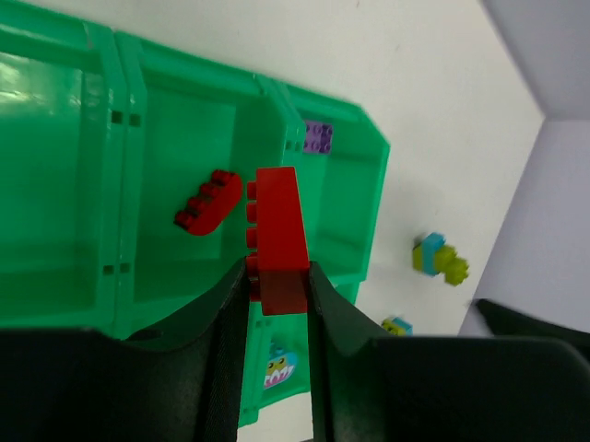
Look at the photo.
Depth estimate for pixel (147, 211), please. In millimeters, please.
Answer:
296 mm
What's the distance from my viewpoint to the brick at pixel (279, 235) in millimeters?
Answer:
146 mm
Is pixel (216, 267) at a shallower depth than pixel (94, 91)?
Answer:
no
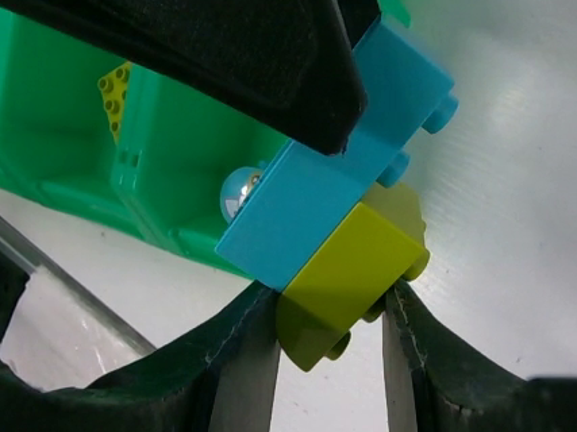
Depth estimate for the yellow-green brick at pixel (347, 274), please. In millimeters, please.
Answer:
123 mm
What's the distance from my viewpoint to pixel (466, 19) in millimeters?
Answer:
282 mm
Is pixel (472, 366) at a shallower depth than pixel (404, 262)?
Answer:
yes
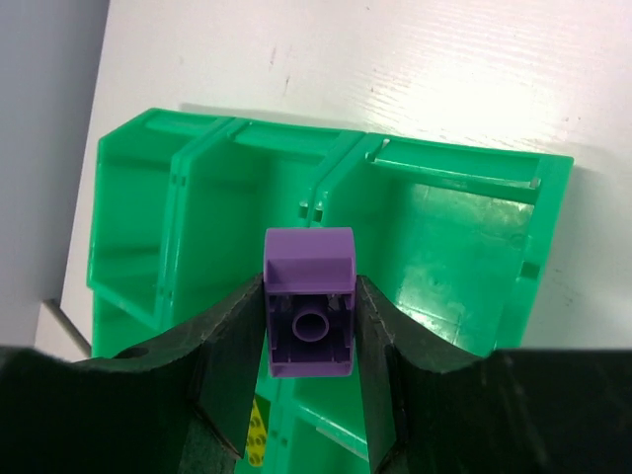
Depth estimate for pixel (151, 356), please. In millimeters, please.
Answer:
72 mm
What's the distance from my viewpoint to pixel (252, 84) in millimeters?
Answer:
346 mm
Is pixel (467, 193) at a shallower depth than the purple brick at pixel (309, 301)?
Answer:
no
